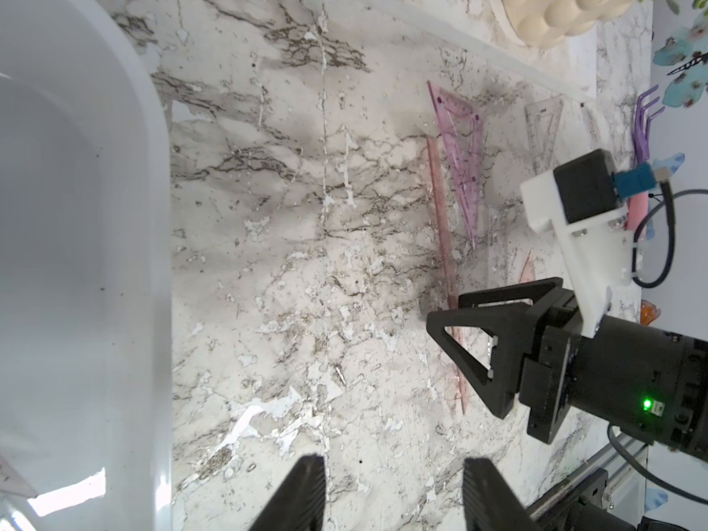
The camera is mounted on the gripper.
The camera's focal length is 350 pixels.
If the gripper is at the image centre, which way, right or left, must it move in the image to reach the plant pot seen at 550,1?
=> right
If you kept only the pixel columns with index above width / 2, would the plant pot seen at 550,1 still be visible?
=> yes
